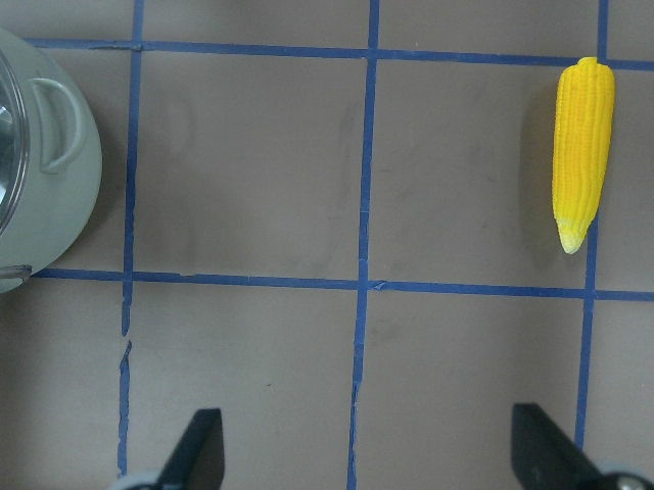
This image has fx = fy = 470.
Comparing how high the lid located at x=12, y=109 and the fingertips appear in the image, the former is higher.
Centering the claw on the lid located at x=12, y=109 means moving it 24.8 cm left and 13.9 cm up.
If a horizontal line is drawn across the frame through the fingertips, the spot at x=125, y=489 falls below it.
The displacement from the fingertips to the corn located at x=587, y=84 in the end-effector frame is 22.6 cm right, 17.9 cm up and 30.3 cm forward.
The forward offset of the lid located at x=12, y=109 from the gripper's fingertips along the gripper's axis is 20.2 cm.
